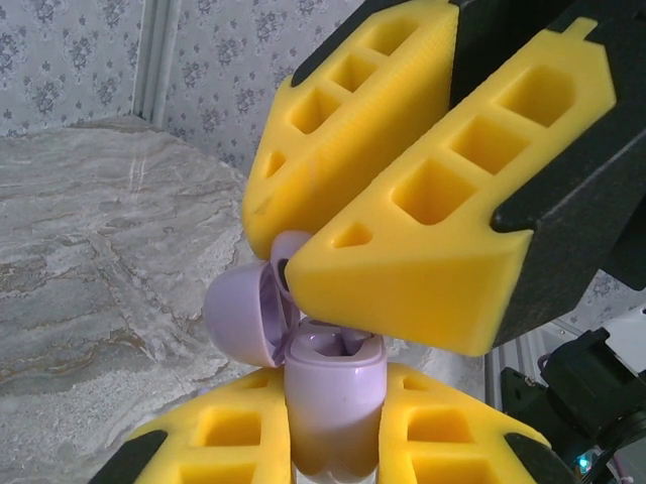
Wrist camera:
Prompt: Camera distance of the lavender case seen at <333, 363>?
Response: 7.0 centimeters.

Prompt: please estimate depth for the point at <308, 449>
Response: 7.3 centimeters.

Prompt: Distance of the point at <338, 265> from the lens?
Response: 6.5 centimeters.

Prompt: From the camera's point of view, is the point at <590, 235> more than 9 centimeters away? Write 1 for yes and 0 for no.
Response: 0

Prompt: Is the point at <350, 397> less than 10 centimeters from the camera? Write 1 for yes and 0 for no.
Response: 1

